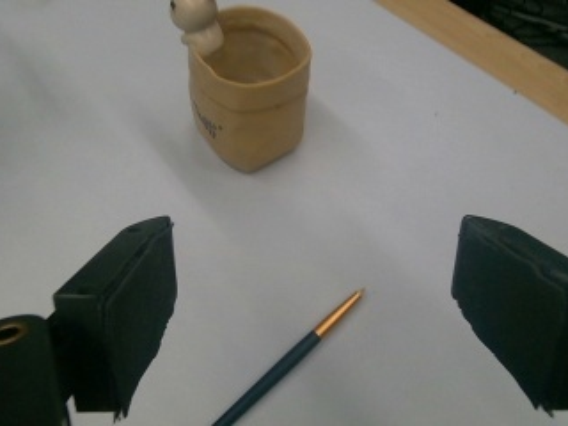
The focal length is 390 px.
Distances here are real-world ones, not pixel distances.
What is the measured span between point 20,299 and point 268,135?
17.4 cm

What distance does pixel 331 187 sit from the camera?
27.0 centimetres

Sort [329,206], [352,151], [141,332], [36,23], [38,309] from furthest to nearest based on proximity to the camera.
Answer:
1. [36,23]
2. [352,151]
3. [329,206]
4. [38,309]
5. [141,332]

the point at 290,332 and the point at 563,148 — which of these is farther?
the point at 563,148

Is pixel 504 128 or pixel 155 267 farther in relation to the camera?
pixel 504 128

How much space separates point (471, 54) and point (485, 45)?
2.5 cm

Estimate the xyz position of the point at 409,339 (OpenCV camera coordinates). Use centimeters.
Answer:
(7.0, 7.1, 21.6)

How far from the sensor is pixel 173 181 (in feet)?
0.87

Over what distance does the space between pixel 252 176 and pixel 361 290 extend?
0.352ft

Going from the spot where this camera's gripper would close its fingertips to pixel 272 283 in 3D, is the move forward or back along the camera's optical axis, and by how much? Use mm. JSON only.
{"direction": "forward", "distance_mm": 117}

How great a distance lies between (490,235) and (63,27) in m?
0.41

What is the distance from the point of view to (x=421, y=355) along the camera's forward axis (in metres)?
0.21

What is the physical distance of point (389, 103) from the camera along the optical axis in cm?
31.7

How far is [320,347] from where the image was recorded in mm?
212

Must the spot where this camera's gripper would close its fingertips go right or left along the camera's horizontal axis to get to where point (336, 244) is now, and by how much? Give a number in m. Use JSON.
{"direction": "right", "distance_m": 0.026}

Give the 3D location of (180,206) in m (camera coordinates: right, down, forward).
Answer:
(-0.069, -0.004, 0.255)

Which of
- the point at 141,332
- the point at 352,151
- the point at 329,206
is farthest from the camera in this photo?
the point at 352,151

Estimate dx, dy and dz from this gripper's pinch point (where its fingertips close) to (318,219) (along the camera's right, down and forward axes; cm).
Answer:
(1.5, -0.2, 14.3)

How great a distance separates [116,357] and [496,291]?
0.07 m

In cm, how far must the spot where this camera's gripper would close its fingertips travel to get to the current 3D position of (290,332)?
11.9

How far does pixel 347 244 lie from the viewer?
0.25 m

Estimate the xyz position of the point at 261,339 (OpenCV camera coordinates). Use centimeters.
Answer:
(-1.2, 7.0, 21.2)

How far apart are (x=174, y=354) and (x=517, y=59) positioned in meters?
0.41

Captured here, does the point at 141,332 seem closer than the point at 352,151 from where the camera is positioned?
Yes

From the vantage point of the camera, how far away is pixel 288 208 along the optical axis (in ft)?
0.85

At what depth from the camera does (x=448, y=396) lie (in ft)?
0.66

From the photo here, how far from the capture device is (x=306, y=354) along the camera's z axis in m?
0.21
